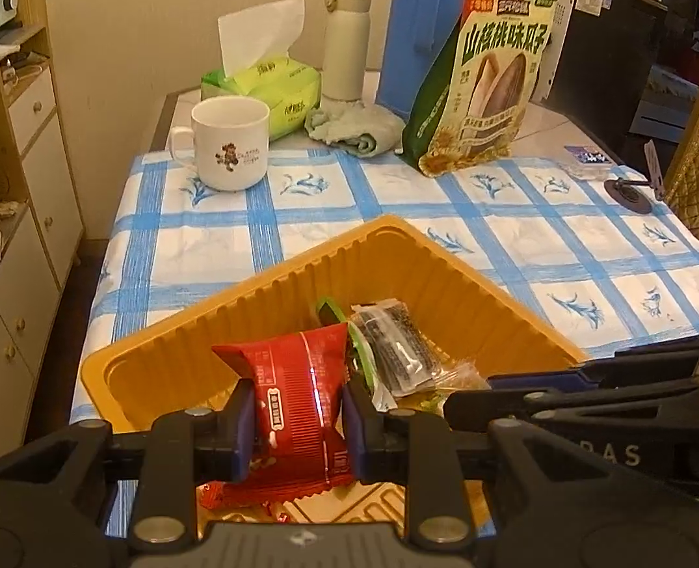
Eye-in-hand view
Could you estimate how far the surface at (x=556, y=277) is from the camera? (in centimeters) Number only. 48.0
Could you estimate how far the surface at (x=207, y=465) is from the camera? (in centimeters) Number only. 9.1
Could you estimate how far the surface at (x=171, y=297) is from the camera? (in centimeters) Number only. 38.8
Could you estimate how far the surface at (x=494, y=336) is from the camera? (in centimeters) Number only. 35.4
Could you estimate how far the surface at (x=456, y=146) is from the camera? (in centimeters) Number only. 57.9
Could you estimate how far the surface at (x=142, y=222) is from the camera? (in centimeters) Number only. 45.6
